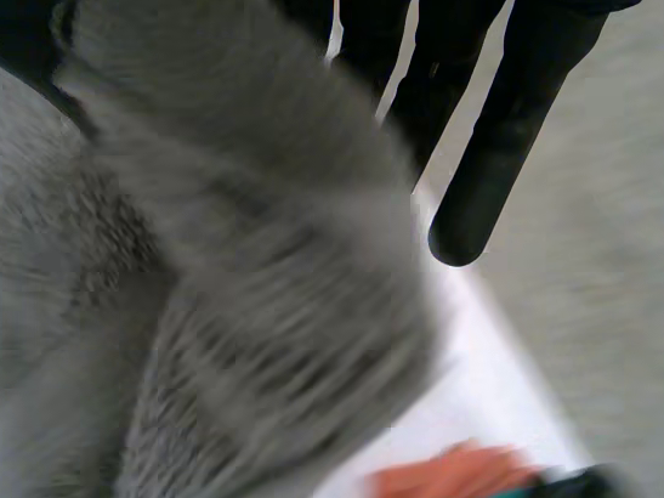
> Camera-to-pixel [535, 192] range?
Approx. 59.1 centimetres.
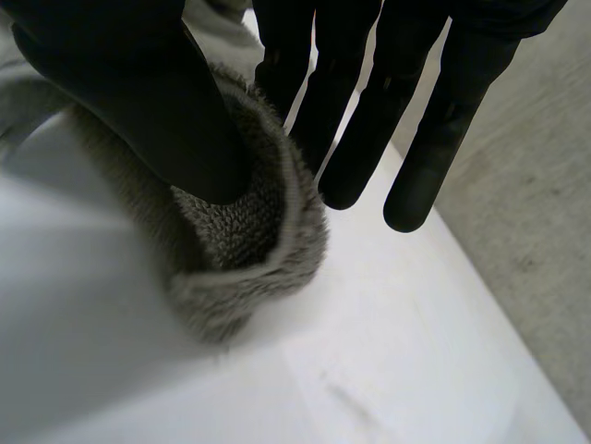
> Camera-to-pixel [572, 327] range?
Approx. 55.1 centimetres.
